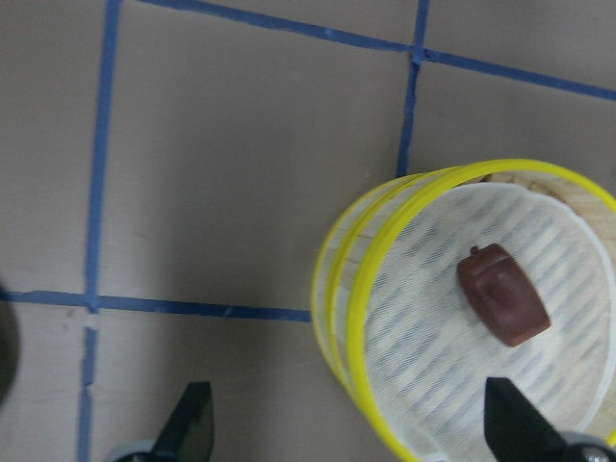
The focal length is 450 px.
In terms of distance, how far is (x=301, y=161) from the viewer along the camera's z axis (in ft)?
1.295

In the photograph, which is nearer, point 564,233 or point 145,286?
point 564,233

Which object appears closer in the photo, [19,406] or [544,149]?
[19,406]

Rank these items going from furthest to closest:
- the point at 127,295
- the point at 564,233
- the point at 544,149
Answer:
the point at 544,149 > the point at 127,295 > the point at 564,233

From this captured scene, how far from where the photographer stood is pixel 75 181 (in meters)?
0.366

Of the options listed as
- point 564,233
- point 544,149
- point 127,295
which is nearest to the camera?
point 564,233

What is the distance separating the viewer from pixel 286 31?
38.5 centimetres

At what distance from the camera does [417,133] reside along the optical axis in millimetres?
410

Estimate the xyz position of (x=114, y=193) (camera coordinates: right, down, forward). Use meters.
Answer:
(-0.165, -0.030, 0.371)

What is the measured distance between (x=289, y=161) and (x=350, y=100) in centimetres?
7.8

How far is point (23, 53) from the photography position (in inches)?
13.93

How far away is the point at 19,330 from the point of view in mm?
360

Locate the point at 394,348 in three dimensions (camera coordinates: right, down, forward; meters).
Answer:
(0.063, 0.092, 0.344)

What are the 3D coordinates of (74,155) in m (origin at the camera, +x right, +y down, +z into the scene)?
(-0.195, -0.061, 0.365)

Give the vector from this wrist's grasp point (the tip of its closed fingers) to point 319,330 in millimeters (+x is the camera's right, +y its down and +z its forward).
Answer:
(-6, 25, 210)

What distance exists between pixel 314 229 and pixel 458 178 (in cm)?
14.6

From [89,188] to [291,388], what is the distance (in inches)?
9.69

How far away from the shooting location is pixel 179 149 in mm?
378

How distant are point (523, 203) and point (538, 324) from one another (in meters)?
0.093

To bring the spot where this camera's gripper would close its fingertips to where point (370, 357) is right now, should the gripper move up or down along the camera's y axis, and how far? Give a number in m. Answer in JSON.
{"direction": "down", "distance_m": 0.040}

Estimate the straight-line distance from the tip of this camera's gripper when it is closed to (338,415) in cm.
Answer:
27.7

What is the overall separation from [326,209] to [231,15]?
183mm

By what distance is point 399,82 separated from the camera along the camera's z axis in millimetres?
406

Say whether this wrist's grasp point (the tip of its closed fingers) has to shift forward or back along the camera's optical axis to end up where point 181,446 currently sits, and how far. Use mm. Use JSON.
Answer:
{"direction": "back", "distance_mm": 47}

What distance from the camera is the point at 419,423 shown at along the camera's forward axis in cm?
33.9

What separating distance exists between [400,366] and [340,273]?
0.299ft

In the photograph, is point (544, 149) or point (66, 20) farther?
point (544, 149)
